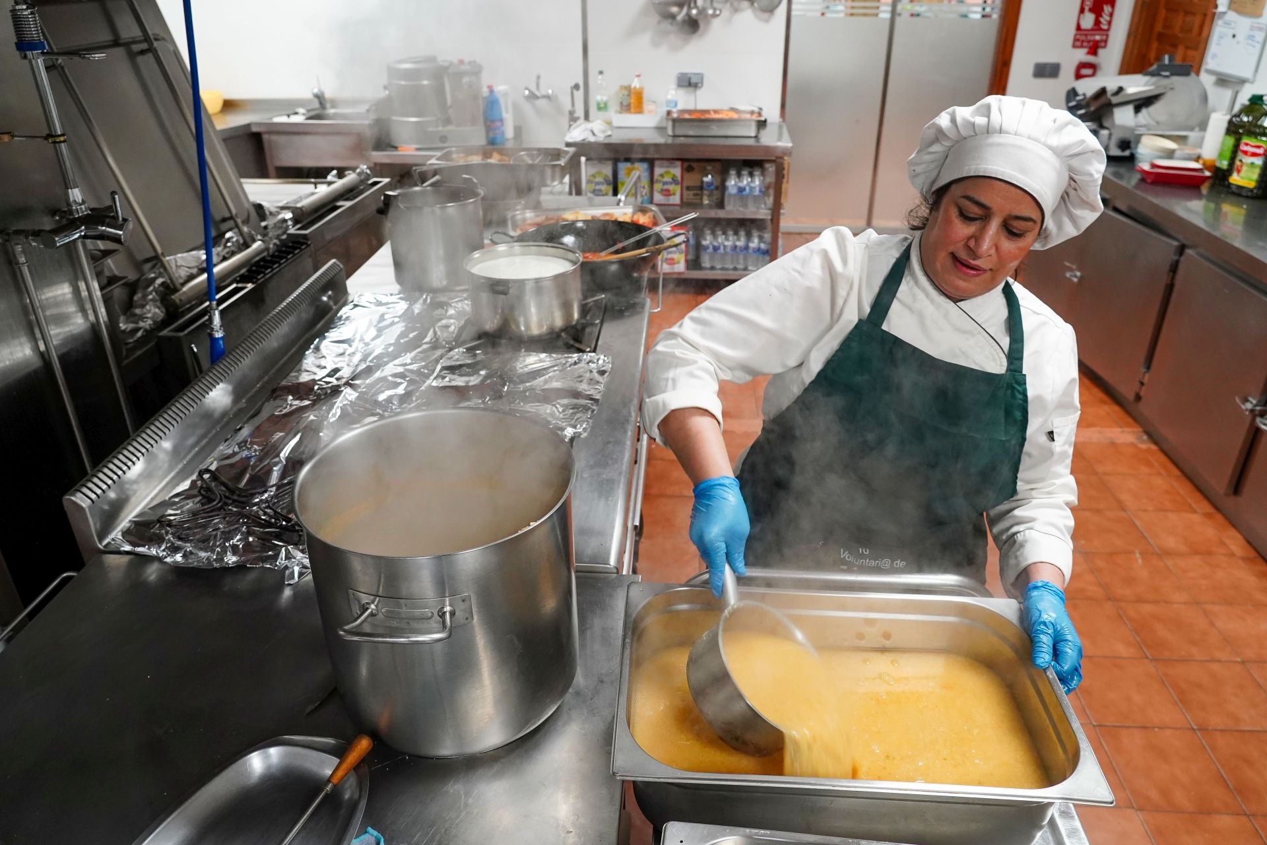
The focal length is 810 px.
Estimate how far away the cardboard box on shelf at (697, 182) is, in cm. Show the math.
Endpoints: (702, 160), (702, 207)
Actual size ≈ 28.6 cm
Size in pixels = 207 - 160 = 47 px
Depth = focal length * actual size / size in pixels = 810 * 28.6 / 47 = 492.9 cm
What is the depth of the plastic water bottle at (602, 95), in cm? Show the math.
Endpoints: (601, 69), (603, 120)
Actual size ≈ 33.5 cm
Size in pixels = sqrt((603 - 601)^2 + (120 - 69)^2) = 51 px
Depth = focal length * actual size / size in pixels = 810 * 33.5 / 51 = 532.1 cm
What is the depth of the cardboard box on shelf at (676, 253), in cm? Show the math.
Endpoints: (674, 228), (674, 273)
Actual size ≈ 28.1 cm
Size in pixels = 273 - 228 = 45 px
Depth = focal length * actual size / size in pixels = 810 * 28.1 / 45 = 505.8 cm
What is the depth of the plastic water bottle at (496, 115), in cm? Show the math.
Endpoints: (491, 85), (497, 146)
Actual size ≈ 37.4 cm
Size in pixels = sqrt((497 - 491)^2 + (146 - 85)^2) = 61 px
Depth = focal length * actual size / size in pixels = 810 * 37.4 / 61 = 496.6 cm
